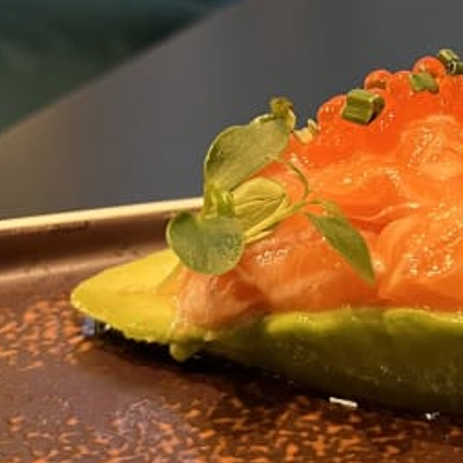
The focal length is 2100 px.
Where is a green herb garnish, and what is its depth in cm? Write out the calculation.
Position in the image: (256, 201)
Edge pixels: (172, 217), (339, 210)
Size in pixels = sqrt((339 - 172)**2 + (217 - 210)**2) = 167 px
Physical size ~ 2.7 cm
Depth = focal length * physical size / size in pixels = 2100 * 2.7 / 167 = 34.0 cm
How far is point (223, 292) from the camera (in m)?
0.33
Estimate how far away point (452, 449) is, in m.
0.31
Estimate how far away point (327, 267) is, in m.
0.33
